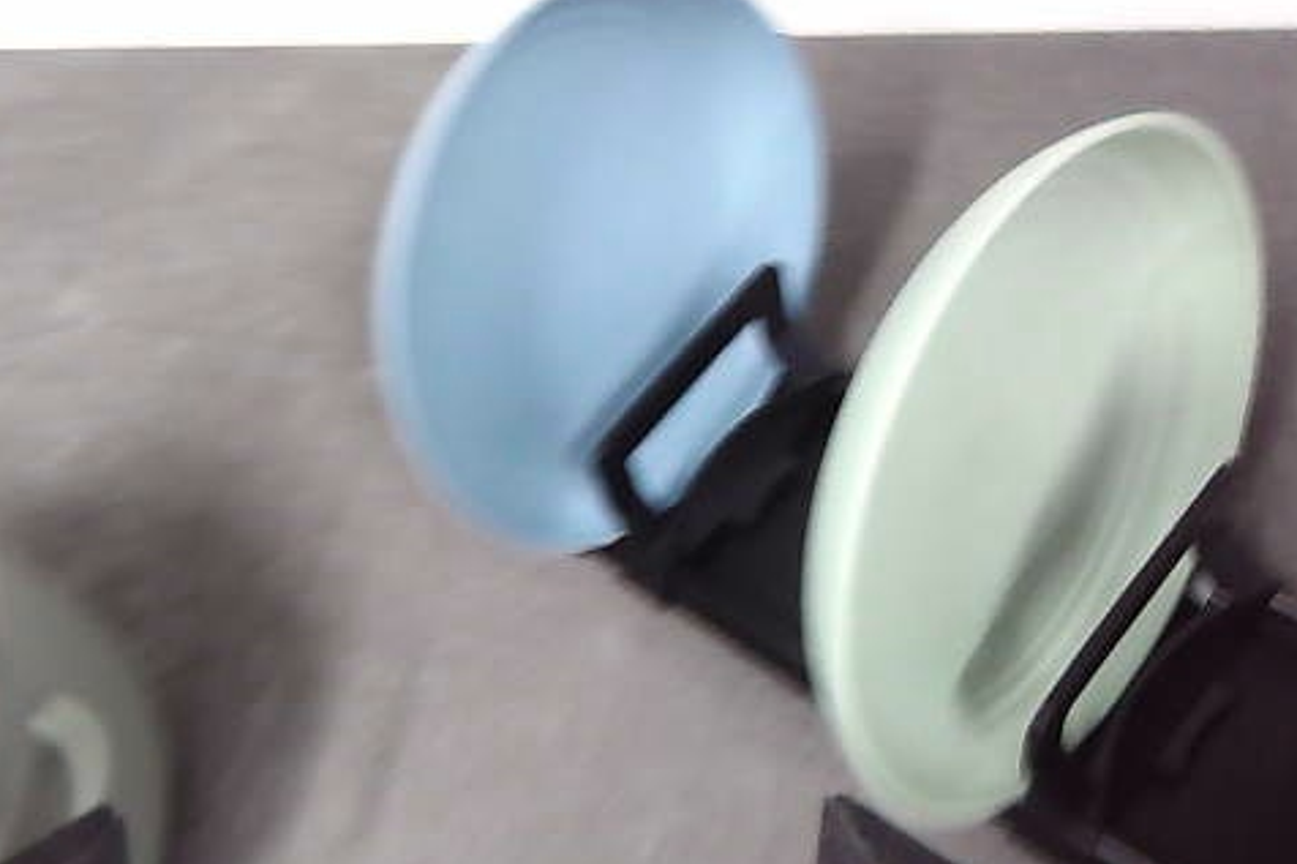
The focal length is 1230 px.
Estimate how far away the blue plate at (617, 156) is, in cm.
42.7
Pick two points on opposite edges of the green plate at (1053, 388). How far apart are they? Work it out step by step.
Real size: about 19.3 cm
Edges: (839, 738), (1215, 134)
Apparent size = sqrt((1215 - 839)^2 + (738 - 134)^2) = 711 px
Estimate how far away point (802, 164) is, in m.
0.47
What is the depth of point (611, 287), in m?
0.46
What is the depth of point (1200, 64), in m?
0.55
